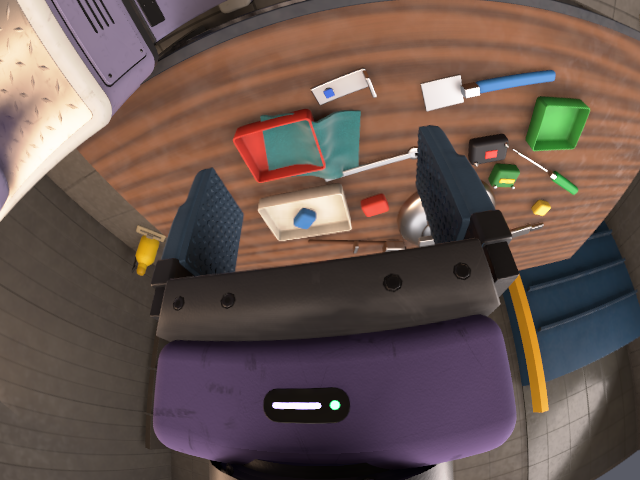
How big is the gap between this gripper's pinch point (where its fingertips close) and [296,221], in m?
0.476

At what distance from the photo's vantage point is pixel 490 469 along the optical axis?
4.288 feet

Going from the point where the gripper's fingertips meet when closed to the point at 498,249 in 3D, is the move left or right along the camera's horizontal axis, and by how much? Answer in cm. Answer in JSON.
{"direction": "right", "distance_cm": 5.2}

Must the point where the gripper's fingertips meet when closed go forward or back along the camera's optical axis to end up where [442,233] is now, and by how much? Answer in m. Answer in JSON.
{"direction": "back", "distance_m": 0.029}

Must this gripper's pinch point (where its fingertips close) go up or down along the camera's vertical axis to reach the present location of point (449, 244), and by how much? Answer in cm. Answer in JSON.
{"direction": "down", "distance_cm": 3.3}

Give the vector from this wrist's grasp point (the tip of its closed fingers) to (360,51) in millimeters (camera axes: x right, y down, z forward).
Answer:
(57, -229, 185)

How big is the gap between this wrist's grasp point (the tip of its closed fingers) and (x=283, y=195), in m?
0.437

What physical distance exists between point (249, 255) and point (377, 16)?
676 mm

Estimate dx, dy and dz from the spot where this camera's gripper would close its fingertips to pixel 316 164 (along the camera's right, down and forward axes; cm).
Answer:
(-0.6, -10.1, 34.0)

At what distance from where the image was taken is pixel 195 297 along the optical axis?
7.2 cm

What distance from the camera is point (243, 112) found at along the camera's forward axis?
39.3 cm

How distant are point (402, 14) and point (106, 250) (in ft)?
8.533

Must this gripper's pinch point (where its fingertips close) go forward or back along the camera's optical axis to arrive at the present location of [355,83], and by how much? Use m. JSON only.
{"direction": "forward", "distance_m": 0.224}

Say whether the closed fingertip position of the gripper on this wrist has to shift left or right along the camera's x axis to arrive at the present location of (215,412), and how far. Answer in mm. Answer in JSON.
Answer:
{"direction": "left", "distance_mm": 24}

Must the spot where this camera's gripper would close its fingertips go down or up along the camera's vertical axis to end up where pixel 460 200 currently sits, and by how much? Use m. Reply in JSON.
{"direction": "down", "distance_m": 0.019}

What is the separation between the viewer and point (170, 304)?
0.239 ft

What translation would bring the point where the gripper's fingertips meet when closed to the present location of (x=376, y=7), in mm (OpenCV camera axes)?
(73, -267, 127)

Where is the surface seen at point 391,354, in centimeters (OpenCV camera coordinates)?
(1.5, 2.4, 5.3)

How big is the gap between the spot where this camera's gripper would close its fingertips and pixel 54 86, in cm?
28.4

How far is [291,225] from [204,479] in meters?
2.785
